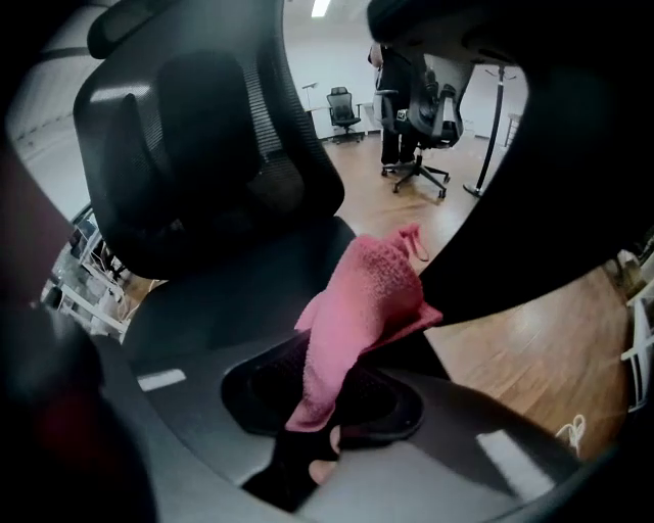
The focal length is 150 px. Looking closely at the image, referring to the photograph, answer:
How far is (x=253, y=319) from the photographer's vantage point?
5.48 inches

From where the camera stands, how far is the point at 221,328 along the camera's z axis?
13.9 centimetres

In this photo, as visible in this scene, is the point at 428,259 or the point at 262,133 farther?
the point at 428,259

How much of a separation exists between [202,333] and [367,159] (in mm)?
2132

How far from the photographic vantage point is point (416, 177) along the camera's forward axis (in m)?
1.252

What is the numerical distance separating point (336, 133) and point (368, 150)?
1.261 m

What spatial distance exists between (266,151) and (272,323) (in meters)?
0.196

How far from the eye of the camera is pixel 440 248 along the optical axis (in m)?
0.720

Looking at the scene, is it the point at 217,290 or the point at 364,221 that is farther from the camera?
the point at 364,221

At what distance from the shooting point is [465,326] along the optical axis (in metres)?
0.462

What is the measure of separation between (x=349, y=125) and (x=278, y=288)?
3.369 metres

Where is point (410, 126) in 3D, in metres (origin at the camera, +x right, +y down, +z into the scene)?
(0.529, -0.854, 0.740)

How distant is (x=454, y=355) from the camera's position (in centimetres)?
41.1

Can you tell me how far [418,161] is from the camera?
1.049 m

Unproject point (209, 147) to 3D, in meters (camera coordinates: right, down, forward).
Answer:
(-0.144, -0.135, 0.135)

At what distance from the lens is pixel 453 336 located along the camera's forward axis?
1.490 feet

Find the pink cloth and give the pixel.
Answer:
(363, 305)

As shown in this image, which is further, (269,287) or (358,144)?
(358,144)
